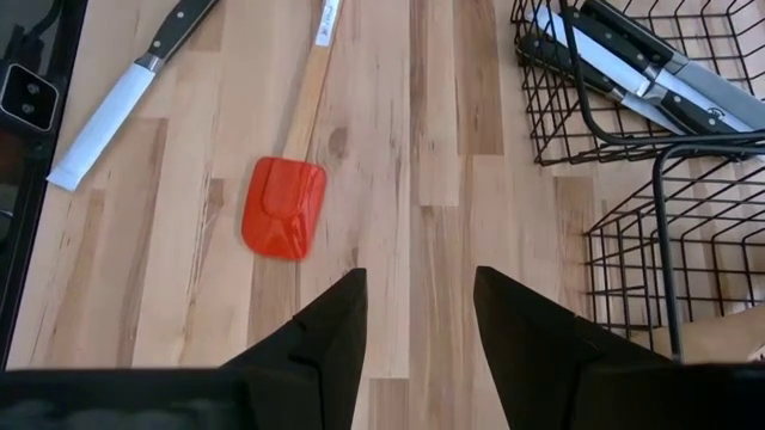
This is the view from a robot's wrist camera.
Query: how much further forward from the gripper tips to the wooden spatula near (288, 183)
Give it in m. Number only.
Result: 0.222
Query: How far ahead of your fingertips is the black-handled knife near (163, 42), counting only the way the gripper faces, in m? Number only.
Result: 0.290
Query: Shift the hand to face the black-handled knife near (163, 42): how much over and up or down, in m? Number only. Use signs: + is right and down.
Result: (-0.220, -0.081)
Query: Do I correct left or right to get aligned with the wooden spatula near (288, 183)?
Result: left
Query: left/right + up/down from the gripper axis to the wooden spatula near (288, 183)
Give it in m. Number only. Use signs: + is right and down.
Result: (-0.097, 0.034)
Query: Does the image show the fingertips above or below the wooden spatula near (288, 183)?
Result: below
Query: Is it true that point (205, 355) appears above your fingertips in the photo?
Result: no
